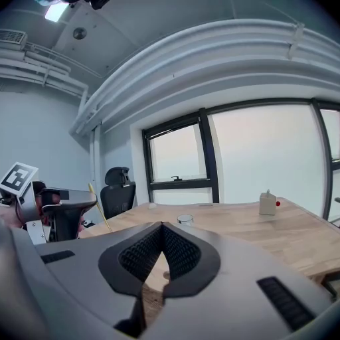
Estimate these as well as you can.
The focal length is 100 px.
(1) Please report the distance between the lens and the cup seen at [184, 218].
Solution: about 44.1 cm
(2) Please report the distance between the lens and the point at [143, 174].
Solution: about 134.0 cm
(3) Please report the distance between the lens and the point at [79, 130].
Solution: about 132.1 cm
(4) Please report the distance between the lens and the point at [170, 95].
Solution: about 97.1 cm
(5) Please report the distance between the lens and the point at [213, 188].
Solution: about 102.9 cm
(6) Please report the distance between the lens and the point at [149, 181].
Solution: about 140.3 cm
